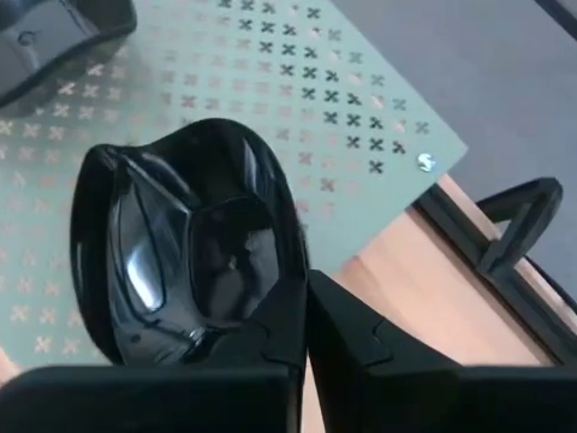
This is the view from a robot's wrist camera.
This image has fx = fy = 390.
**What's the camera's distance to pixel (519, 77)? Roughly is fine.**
1.3 m

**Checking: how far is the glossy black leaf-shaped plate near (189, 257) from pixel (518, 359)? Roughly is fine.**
0.3 m

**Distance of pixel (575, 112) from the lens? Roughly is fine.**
1.3 m

